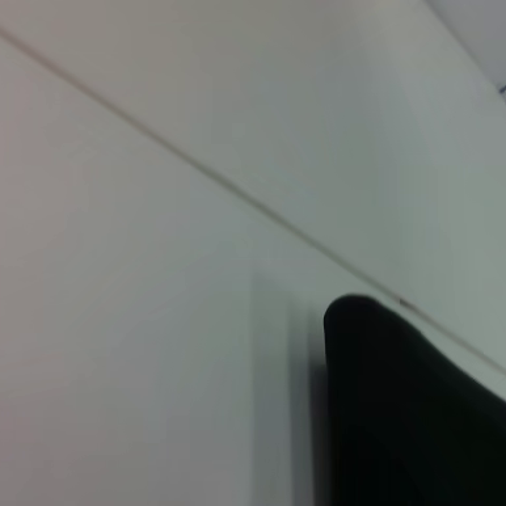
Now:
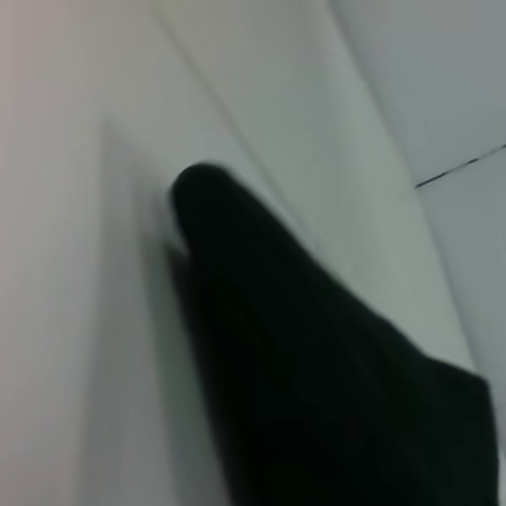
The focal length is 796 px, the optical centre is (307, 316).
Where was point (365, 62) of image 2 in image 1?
out of view
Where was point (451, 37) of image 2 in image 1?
out of view
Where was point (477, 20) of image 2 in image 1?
out of view
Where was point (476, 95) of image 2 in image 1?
out of view
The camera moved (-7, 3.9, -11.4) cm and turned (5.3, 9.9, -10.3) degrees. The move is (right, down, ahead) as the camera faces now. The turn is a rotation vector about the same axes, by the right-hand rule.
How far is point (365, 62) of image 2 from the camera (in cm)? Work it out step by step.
In image 1: out of view, so can't triangulate
Estimated depth ≈ 103.4 cm
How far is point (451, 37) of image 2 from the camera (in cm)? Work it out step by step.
In image 1: out of view, so can't triangulate
Estimated depth ≈ 101.7 cm
